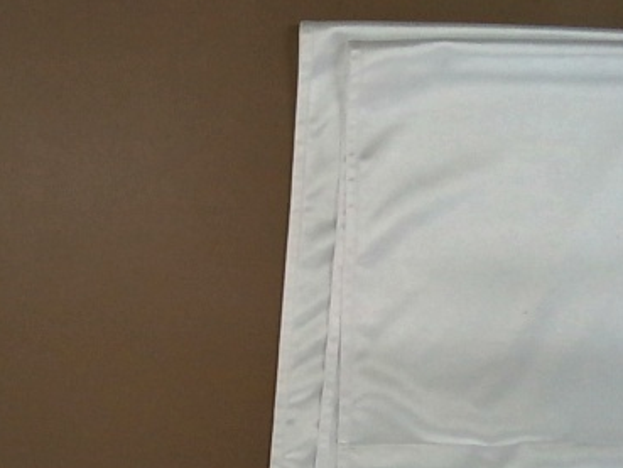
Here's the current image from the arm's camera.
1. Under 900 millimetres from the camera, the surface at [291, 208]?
yes
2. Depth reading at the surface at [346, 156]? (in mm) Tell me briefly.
Roughly 583 millimetres.
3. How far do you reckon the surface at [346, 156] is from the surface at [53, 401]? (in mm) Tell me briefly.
About 349 millimetres apart.
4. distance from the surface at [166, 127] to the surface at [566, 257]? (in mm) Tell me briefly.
Looks like 370 millimetres.
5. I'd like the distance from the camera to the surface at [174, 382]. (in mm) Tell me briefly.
583 millimetres.
